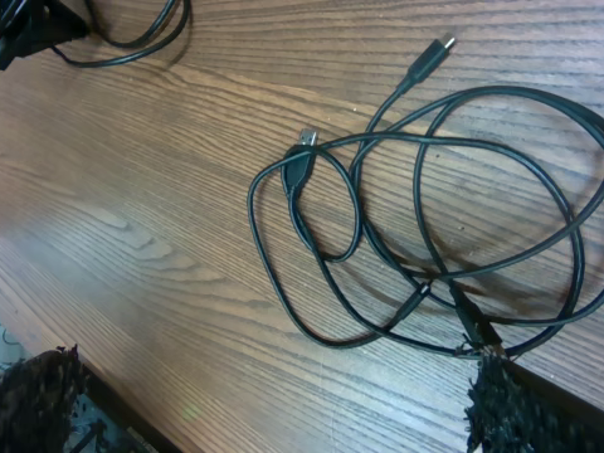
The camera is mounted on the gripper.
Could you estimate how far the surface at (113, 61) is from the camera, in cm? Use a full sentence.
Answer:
The range from the camera to the surface at (113, 61) is 38.0 cm.
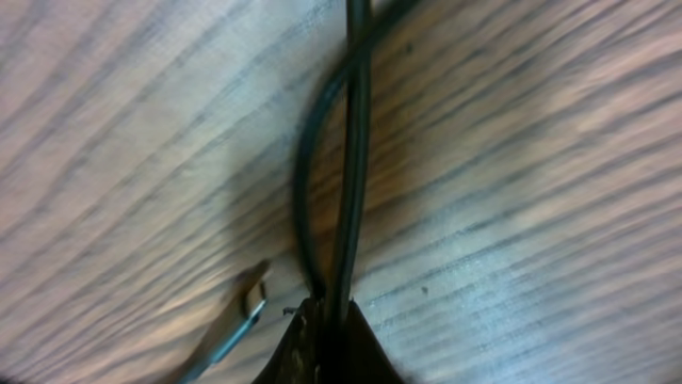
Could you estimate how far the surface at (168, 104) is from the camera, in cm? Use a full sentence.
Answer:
The range from the camera to the surface at (168, 104) is 8.7 cm.
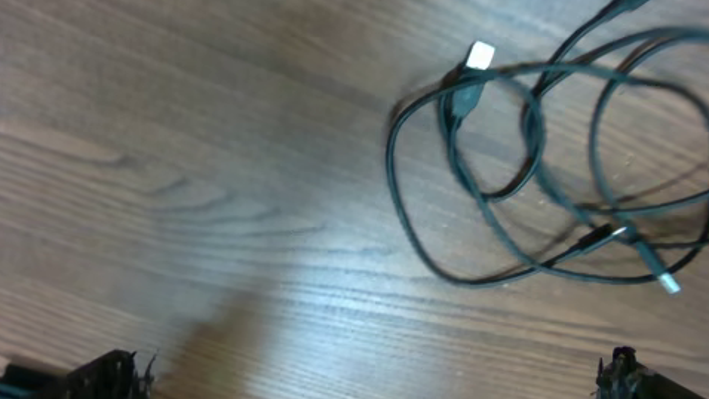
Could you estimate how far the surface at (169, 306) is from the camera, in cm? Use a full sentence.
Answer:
The range from the camera to the surface at (169, 306) is 35.4 cm.
